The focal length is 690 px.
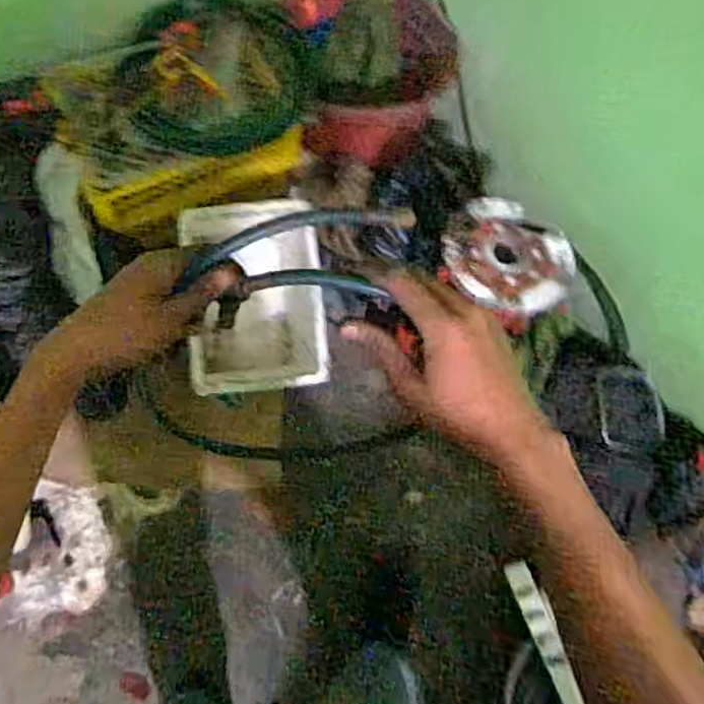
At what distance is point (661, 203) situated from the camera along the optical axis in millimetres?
1381

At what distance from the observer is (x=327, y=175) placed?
1.42 metres

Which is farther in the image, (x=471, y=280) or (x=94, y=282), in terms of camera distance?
(x=94, y=282)

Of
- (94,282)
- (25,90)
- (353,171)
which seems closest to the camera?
(25,90)

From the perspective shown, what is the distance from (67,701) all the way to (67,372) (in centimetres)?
56.9

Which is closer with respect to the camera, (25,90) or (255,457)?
(25,90)

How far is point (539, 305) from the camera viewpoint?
3.757 feet

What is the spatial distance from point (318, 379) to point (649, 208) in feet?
2.38

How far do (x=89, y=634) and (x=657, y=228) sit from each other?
1.29 m

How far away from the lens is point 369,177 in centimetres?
140.9

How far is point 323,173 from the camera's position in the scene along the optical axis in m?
1.42

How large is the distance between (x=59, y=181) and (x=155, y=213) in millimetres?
195

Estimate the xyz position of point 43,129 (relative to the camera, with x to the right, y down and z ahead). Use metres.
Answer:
(-0.572, -0.411, 1.165)

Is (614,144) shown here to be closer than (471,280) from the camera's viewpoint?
No

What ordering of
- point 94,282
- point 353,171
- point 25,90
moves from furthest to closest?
point 353,171 > point 94,282 > point 25,90

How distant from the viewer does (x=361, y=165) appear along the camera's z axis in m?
1.41

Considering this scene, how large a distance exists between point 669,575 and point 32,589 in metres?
1.19

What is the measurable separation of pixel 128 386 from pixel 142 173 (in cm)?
43.1

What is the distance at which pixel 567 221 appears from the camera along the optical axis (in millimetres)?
1573

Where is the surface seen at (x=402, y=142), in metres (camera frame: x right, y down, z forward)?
(0.101, -0.432, 1.388)

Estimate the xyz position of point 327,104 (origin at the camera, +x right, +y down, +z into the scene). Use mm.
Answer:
(-51, -517, 1378)

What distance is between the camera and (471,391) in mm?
431

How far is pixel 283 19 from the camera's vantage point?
4.275ft
